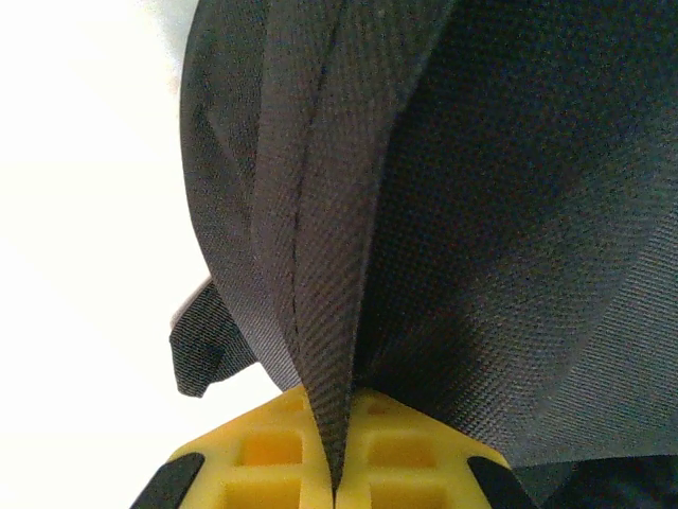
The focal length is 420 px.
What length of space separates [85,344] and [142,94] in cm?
10.0

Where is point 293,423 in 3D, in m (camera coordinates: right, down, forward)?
(-0.007, 0.029, 0.074)

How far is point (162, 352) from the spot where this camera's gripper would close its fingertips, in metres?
0.113

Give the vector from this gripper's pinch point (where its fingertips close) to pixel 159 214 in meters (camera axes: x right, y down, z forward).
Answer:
(-0.065, -0.050, 0.060)

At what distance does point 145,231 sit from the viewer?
15.5 cm

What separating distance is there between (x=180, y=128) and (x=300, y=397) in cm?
8.7

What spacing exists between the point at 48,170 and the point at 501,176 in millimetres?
139

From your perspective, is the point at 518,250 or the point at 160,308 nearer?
the point at 518,250

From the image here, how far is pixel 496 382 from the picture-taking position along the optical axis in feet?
0.282

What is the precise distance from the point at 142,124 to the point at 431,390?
123mm

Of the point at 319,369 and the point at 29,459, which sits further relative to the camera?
the point at 29,459

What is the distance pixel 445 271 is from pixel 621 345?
0.201 feet

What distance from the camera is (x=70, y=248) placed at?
0.486 ft

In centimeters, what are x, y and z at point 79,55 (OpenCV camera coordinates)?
(-7.7, -6.2, 12.6)

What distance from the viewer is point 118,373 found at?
176mm

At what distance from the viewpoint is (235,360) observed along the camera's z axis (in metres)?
0.172

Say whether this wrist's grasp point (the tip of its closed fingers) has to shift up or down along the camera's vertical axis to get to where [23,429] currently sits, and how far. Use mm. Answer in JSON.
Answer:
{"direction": "down", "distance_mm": 38}

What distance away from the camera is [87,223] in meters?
0.147

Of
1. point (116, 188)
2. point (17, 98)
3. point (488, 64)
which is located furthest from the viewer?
point (116, 188)

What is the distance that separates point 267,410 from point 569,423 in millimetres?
86

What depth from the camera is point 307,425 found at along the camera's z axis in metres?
0.073

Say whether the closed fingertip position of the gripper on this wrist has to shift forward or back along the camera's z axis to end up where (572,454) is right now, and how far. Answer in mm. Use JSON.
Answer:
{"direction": "forward", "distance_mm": 26}

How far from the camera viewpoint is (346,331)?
0.063m

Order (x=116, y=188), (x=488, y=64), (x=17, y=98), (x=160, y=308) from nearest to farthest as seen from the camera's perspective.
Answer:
(x=488, y=64) → (x=17, y=98) → (x=116, y=188) → (x=160, y=308)

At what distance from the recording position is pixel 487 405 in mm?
89

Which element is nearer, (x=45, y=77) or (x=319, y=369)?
(x=319, y=369)

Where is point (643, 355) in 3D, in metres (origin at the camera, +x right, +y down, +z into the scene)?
(0.080, 0.025, 0.106)
